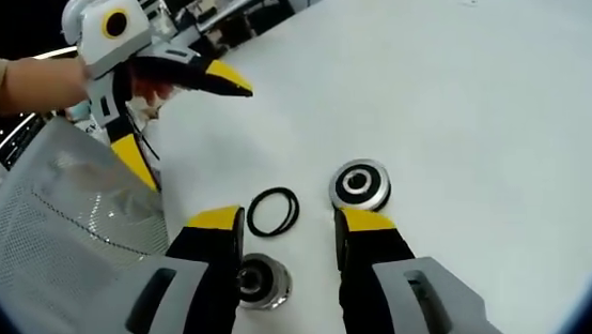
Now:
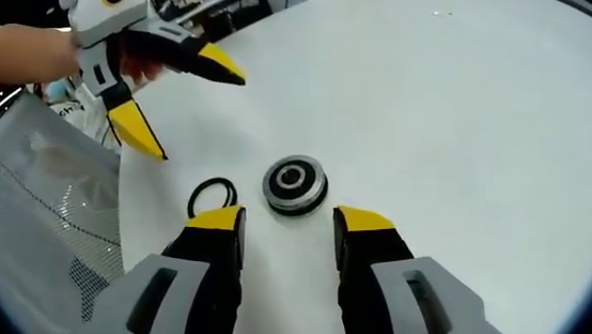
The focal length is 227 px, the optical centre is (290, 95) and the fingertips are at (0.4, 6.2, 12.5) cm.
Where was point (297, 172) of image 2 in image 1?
[362, 177]
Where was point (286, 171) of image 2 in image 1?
[352, 176]
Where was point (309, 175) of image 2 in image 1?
[374, 179]
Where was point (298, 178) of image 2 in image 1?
[362, 182]
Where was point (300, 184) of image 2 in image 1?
[365, 189]
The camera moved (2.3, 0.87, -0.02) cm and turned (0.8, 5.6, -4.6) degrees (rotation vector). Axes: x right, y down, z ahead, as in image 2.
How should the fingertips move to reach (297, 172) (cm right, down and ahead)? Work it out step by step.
Same point in image 1: (362, 177)
Lens distortion: too large to triangulate
Depth ~ 14.1 cm
Right of the camera ~ 0.5 cm
Down from the camera ~ 5.0 cm
From the fingertips = (right, down, depth) - fingertips = (0.5, 5.0, 14.1) - (0.4, 6.2, 12.5) = (0.1, -1.2, 1.6) cm
Would the fingertips close on that exact spot? no
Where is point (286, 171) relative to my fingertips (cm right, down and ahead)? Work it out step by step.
Same point in image 1: (352, 176)
Lens distortion: too large to triangulate
Depth ~ 14.4 cm
Right of the camera ~ -0.2 cm
Down from the camera ~ 5.0 cm
From the fingertips = (right, down, depth) - fingertips = (-0.2, 5.0, 14.4) - (0.4, 6.2, 12.5) = (-0.6, -1.2, 1.9) cm
Would the fingertips close on that exact spot? no
